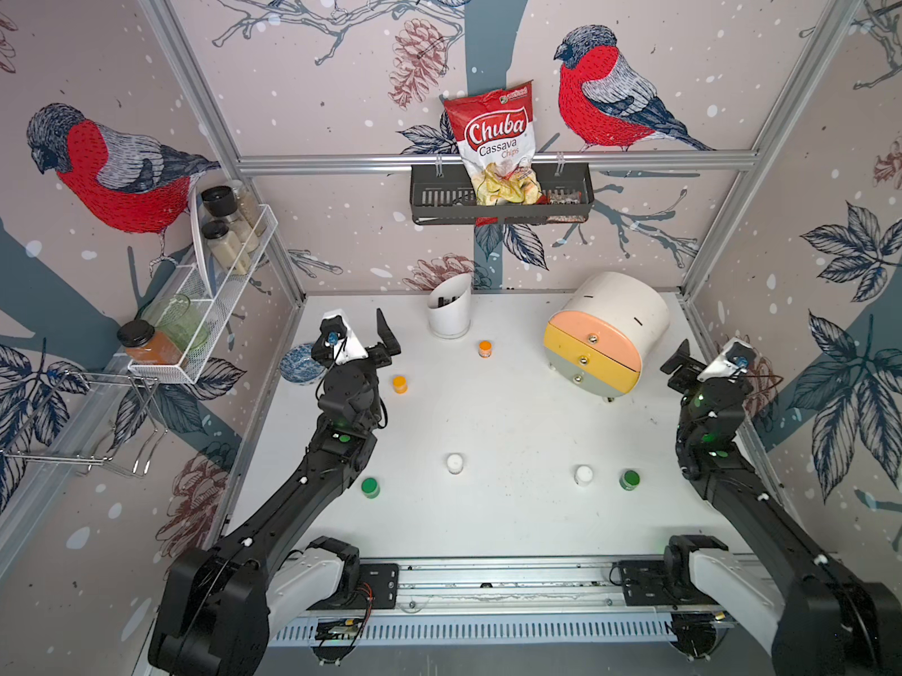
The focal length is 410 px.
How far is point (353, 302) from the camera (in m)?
1.219
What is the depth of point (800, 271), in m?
0.826
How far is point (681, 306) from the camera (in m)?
1.210
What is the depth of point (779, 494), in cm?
89.8
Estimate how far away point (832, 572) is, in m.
0.430
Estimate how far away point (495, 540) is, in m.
0.802
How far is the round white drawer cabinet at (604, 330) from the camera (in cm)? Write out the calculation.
Actual size ≈ 29.3 cm
Opposite edges: (576, 388), (633, 273)
Size in pixels = √((633 − 576)² + (388 − 273)²) = 128 px
Depth = focal length × actual size / size in pixels = 410 × 29.3 / 128 = 93.9 cm
